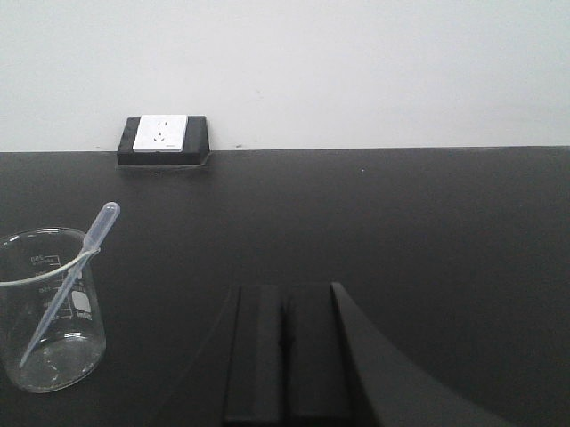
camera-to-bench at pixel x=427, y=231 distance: 529 millimetres
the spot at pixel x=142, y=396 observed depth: 300 millimetres
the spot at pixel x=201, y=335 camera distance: 358 millimetres
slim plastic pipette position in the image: x=67, y=285
